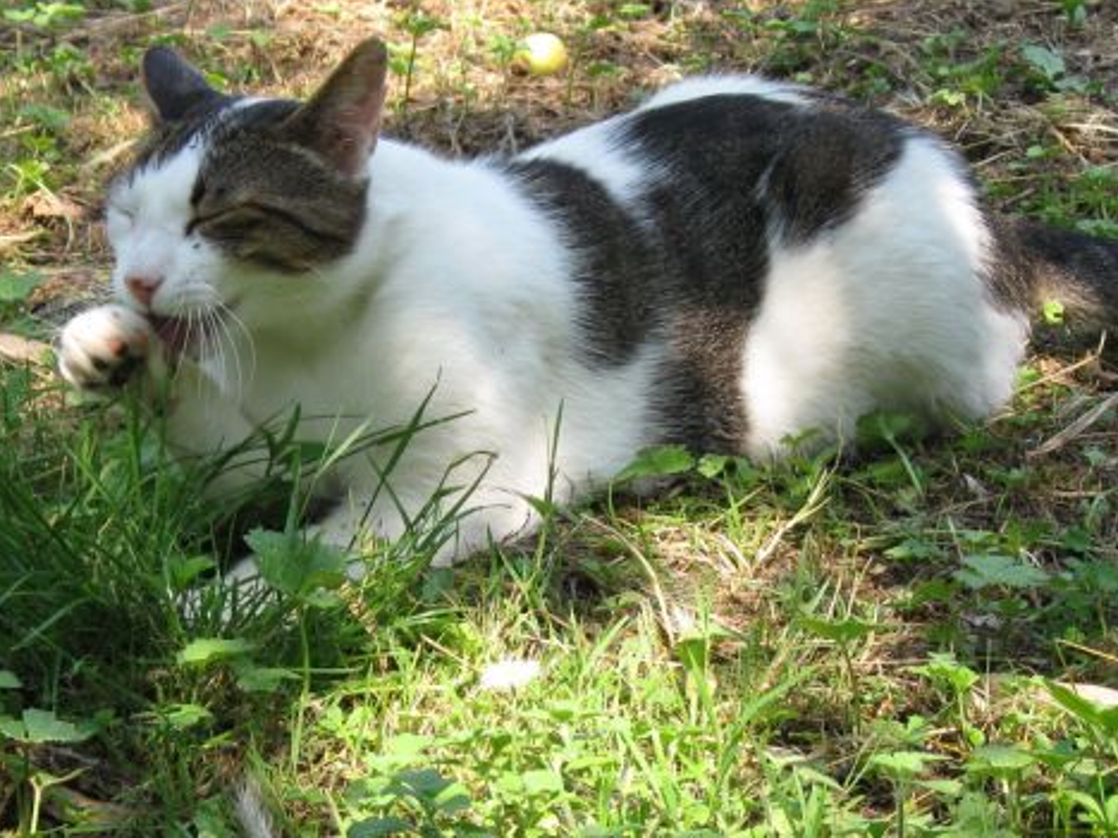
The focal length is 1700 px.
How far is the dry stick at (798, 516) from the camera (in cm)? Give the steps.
Edge pixels: (834, 467), (757, 569)
Physical size ≈ 22.9 cm
Apparent size = √((834 - 757)² + (569 - 467)²) = 128 px
Distance from the camera = focal length · physical size / apparent size = 1700 · 22.9 / 128 = 304.1 cm
